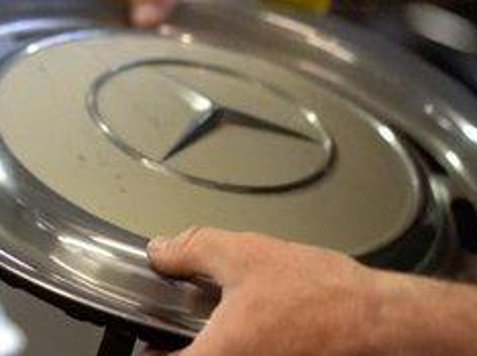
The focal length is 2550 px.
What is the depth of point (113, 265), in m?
1.26
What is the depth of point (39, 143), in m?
1.31
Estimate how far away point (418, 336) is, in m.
1.20
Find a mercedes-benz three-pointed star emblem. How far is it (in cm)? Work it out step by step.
Location: (213, 123)
Edge pixels: (90, 92), (333, 153)
Size in pixels = √((333 − 90)² + (153 − 92)²) = 251 px
Physical size ≈ 13.3 cm
Depth = focal length × physical size ÷ size in pixels = 2550 × 13.3 ÷ 251 = 135.1 cm
